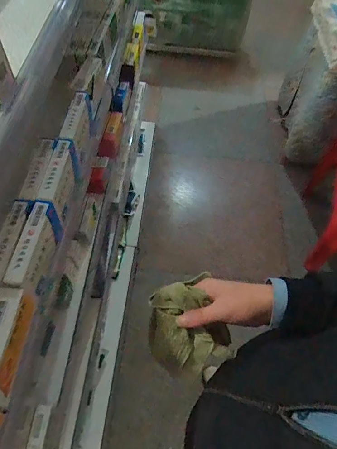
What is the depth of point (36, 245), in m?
0.467
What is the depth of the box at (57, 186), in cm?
55.9
